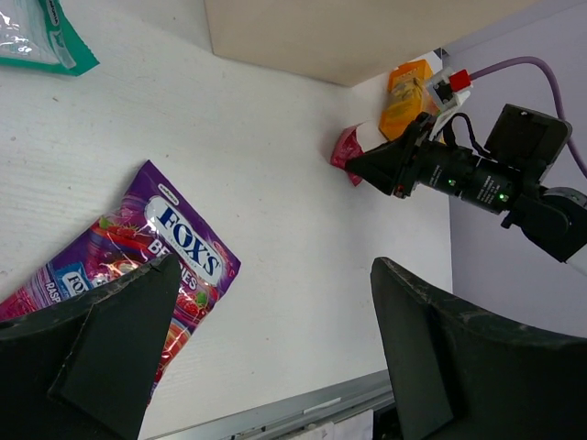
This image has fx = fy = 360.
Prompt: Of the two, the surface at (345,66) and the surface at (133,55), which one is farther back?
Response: The surface at (345,66)

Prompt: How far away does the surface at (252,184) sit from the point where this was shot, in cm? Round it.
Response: 40 cm

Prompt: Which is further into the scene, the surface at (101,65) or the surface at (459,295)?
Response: The surface at (459,295)

